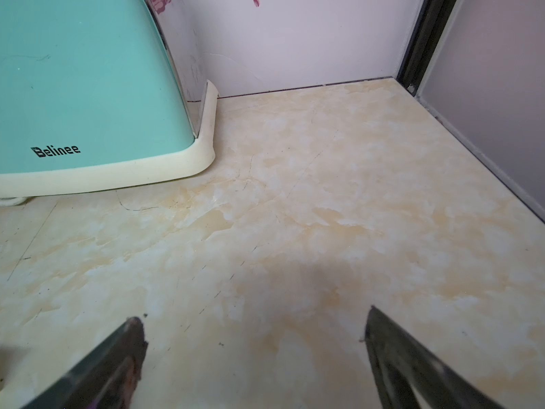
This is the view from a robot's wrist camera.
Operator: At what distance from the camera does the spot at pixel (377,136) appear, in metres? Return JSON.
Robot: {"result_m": 0.318}
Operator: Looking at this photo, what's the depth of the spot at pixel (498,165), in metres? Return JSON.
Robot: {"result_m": 0.299}
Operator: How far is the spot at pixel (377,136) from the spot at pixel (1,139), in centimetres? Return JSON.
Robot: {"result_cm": 41.5}
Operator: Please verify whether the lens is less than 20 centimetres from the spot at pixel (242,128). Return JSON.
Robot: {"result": false}
